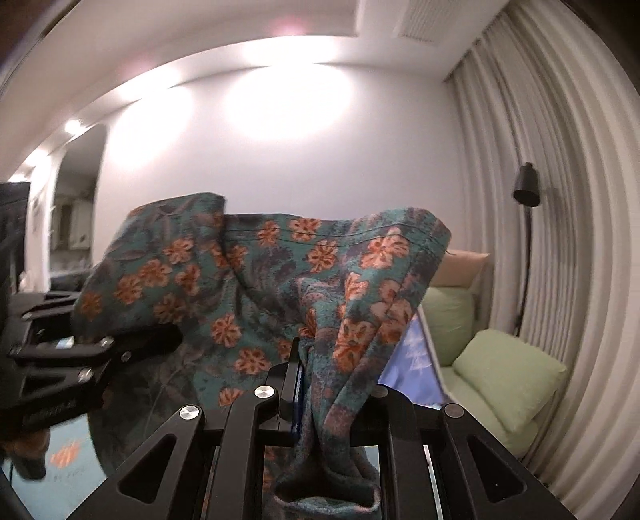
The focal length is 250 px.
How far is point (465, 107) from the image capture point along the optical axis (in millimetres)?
1151

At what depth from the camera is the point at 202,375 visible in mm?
117

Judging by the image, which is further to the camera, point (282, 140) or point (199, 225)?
point (282, 140)

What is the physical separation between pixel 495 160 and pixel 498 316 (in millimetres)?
872

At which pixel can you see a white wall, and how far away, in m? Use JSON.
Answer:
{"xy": [281, 159], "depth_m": 1.307}

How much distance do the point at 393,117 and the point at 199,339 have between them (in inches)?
66.59

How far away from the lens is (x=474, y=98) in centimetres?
103.7

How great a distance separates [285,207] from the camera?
52.62 inches

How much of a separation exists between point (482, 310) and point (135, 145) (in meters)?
2.63

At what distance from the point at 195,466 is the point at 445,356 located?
48.98 inches

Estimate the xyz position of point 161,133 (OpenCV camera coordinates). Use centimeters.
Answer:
(-115.0, -106.0, 124.9)

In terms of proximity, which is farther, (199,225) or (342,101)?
(342,101)

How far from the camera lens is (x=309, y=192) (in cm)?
133.6

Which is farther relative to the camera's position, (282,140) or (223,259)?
(282,140)

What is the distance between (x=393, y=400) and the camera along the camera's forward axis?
7.3cm

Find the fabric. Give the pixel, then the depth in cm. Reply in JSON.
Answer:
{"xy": [281, 280], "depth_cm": 13.2}

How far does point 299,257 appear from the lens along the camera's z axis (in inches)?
5.35

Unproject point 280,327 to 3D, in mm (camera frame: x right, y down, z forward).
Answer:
(-22, 25, 130)

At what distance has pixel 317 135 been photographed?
4.262 ft

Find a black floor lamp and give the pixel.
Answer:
(526,188)
